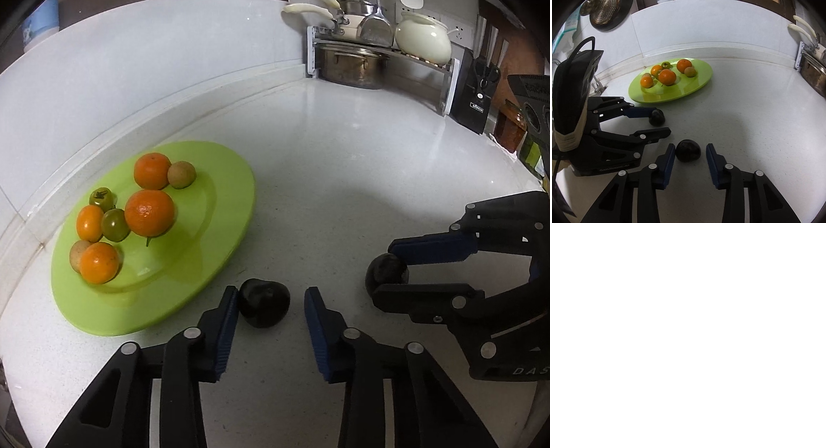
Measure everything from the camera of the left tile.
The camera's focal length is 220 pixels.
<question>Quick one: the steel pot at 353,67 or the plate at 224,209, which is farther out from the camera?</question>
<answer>the steel pot</answer>
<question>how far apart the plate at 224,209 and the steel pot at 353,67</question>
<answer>about 52.7cm</answer>
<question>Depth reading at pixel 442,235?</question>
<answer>about 10.1cm</answer>
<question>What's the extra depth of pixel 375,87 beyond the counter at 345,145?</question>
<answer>about 21.9cm</answer>
